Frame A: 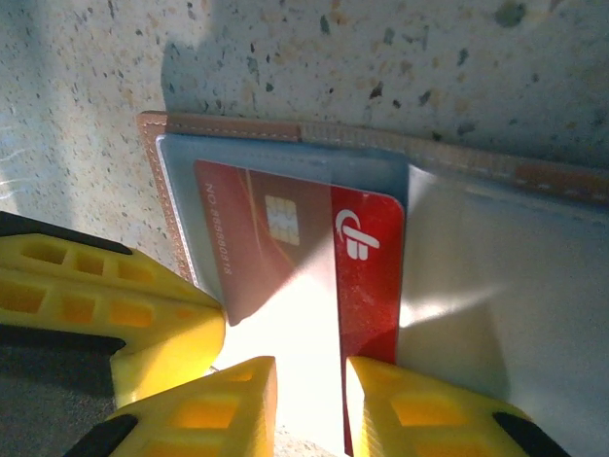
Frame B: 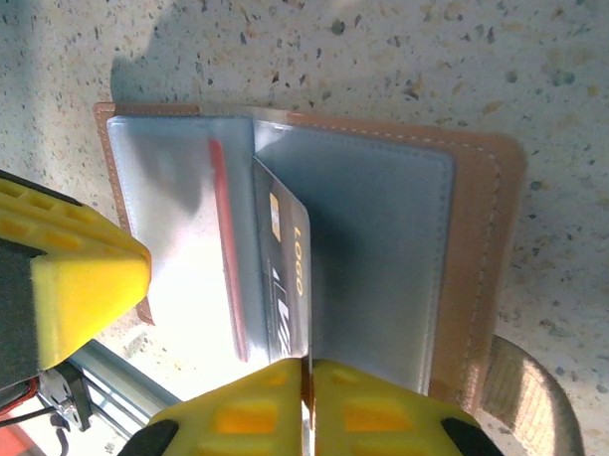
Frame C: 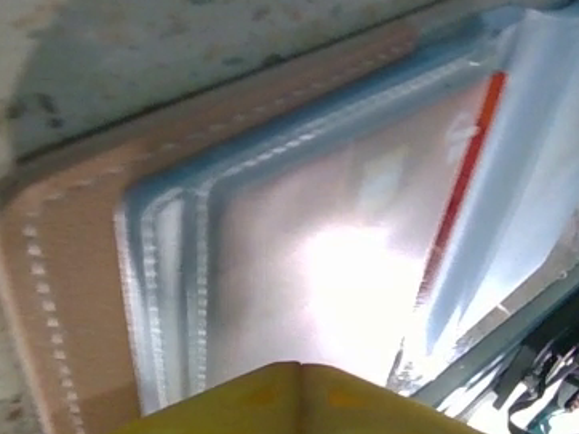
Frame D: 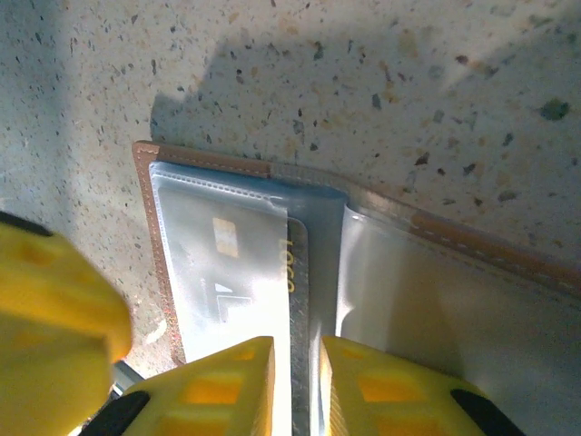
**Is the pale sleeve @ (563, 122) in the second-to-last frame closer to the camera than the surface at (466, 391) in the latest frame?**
no

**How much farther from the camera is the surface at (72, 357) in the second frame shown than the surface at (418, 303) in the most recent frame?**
9.1 inches

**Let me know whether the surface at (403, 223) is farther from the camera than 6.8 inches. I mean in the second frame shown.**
no

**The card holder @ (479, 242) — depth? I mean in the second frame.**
3.6 inches

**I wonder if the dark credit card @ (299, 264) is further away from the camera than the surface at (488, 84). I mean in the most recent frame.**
yes

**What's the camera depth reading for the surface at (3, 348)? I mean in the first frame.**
2.7 inches

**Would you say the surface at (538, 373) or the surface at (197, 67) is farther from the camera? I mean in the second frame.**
the surface at (197, 67)

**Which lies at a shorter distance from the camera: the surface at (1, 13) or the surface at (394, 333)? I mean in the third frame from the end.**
the surface at (394, 333)

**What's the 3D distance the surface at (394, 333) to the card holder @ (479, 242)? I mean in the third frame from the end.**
1.4 inches

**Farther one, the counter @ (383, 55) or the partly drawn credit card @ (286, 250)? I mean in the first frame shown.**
the partly drawn credit card

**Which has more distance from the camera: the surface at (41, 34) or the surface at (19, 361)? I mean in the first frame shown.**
the surface at (41, 34)

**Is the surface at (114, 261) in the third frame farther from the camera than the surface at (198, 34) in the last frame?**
no

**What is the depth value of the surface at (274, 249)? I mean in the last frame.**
3.5 inches

